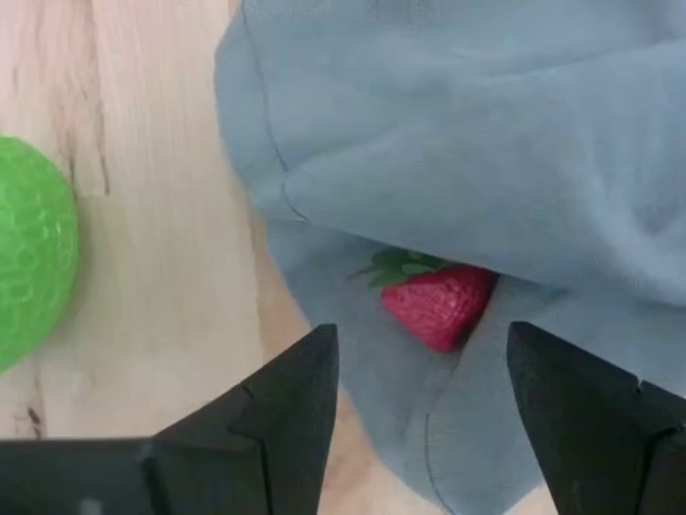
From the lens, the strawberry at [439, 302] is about 4.8 inches away.
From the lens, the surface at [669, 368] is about 4.3 inches away.
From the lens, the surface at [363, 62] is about 4.5 inches away.
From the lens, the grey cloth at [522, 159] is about 3.8 inches away.
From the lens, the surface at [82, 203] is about 6.2 inches away.
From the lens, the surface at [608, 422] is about 2.5 inches away.
